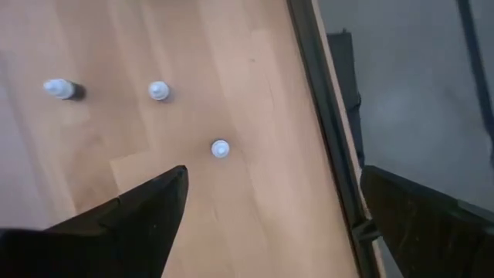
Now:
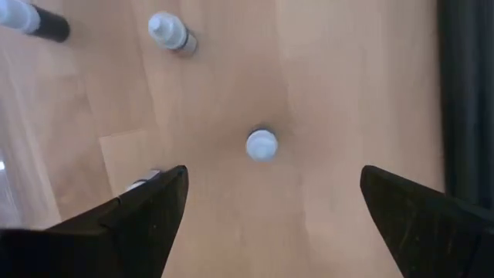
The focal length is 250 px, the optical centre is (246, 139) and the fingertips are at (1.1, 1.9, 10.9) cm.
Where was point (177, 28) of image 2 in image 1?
[165, 88]
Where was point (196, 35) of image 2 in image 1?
[172, 89]
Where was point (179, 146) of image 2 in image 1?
[166, 158]
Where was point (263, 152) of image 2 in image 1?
[222, 151]
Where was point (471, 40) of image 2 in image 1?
[320, 81]
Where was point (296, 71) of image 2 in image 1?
[234, 104]
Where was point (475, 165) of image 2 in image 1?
[338, 149]
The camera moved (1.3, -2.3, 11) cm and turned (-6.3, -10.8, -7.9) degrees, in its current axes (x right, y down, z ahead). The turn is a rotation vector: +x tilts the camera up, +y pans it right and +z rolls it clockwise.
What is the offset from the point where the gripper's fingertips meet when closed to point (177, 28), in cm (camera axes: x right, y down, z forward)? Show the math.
Same point in image 1: (165, 88)
Lens distortion: small
Without the rotation = (165, 88) rotated by (6.3, 10.8, 7.9) degrees = (222, 54)
Parallax in x = 222 − 177 = 45 px
Pixels from centre = 222 − 246 = -24 px
Depth = (focal length × move right − pixels from centre × move ahead) ÷ parallax = (250 × 1.3 − (-24) × 11) ÷ 45 = (325 − (-264)) ÷ 45 = 589 ÷ 45 = 13.1 cm
Right of the camera = (x − centre x) × depth ÷ focal length = (177 − 246) × 13.1 ÷ 250 = -3.6 cm
Down from the camera = (y − centre y) × depth ÷ focal length = (28 − 139) × 13.1 ÷ 250 = -5.8 cm
From the fingertips = (right, down, depth) − fingertips = (-3.6, -5.8, 13.1) − (1.1, 1.9, 10.9) = (-4.7, -7.7, 2.2) cm
Between the fingers? no
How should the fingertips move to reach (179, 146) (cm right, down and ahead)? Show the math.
Same point in image 1: (166, 158)
Lens distortion: small
Without the rotation = (166, 158) rotated by (6.3, 10.8, 7.9) degrees = (216, 123)
Parallax in x = 216 − 179 = 37 px
Pixels from centre = 216 − 246 = -30 px
Depth = (focal length × move right − pixels from centre × move ahead) ÷ parallax = (250 × 1.3 − (-30) × 11) ÷ 37 = (325 − (-330)) ÷ 37 = 655 ÷ 37 = 17.7 cm
Right of the camera = (x − centre x) × depth ÷ focal length = (179 − 246) × 17.7 ÷ 250 = -4.7 cm
Down from the camera = (y − centre y) × depth ÷ focal length = (146 − 139) × 17.7 ÷ 250 = 0.5 cm
From the fingertips = (right, down, depth) − fingertips = (-4.7, 0.5, 17.7) − (1.1, 1.9, 10.9) = (-5.8, -1.4, 6.8) cm
Between the fingers? no
